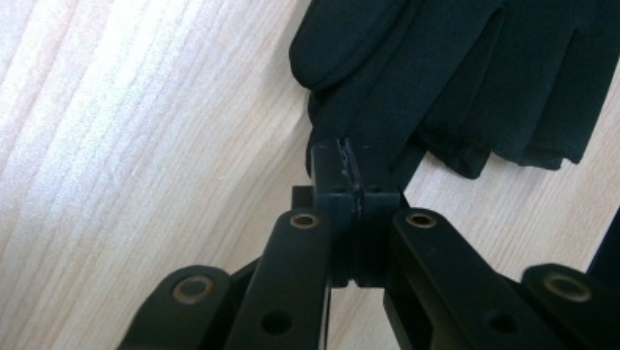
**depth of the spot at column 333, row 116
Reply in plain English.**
The spot at column 333, row 116 is at a depth of 10.4 cm.

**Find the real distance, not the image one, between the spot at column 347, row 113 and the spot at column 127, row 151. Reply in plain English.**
The spot at column 127, row 151 lies at a distance from the spot at column 347, row 113 of about 7.7 cm.

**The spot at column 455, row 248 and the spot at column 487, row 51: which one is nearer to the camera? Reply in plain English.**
In the depth comparison of the spot at column 455, row 248 and the spot at column 487, row 51, the closer one is the spot at column 455, row 248.

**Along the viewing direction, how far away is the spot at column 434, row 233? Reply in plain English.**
Looking through the camera, the spot at column 434, row 233 is about 7.2 cm away.

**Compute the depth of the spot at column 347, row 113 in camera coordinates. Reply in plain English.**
In camera coordinates, the spot at column 347, row 113 has a depth of 10.2 cm.

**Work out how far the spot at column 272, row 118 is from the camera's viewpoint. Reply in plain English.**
The estimated depth of the spot at column 272, row 118 from the camera is 12.5 cm.

